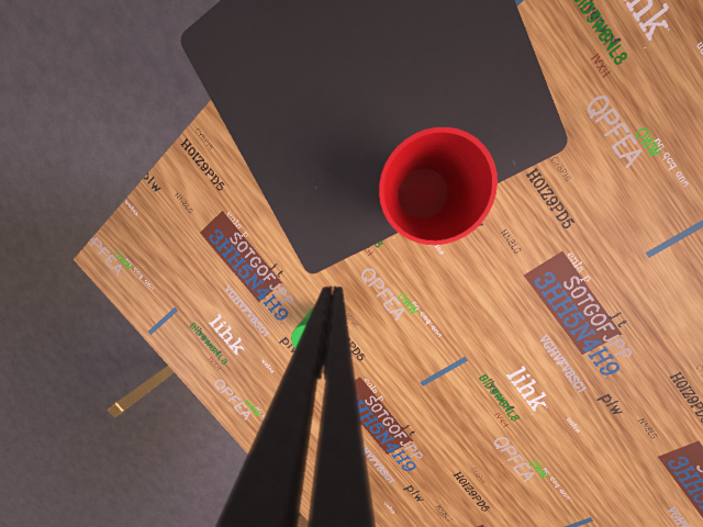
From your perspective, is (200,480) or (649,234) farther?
(200,480)

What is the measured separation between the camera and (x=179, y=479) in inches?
68.34

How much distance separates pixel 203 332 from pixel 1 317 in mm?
2445

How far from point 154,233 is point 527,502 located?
53.3 cm

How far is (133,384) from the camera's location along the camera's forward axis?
1621 mm

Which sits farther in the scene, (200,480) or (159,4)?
(200,480)

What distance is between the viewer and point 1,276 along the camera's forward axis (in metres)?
1.594

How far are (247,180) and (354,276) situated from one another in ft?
0.490

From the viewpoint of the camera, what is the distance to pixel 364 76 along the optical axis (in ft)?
0.779

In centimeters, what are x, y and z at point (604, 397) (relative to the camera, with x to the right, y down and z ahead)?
(25.7, 13.6, 26.8)

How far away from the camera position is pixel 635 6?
201mm

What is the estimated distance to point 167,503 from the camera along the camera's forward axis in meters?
1.803

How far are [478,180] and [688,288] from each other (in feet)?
0.767

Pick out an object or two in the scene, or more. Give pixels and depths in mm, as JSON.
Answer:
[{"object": "cup", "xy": [438, 186], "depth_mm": 244}]

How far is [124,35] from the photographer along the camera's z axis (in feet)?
3.892

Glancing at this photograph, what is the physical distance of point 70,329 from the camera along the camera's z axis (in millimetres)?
1602

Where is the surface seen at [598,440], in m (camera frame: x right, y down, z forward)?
(0.260, 0.187, 0.278)

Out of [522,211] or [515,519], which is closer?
[522,211]
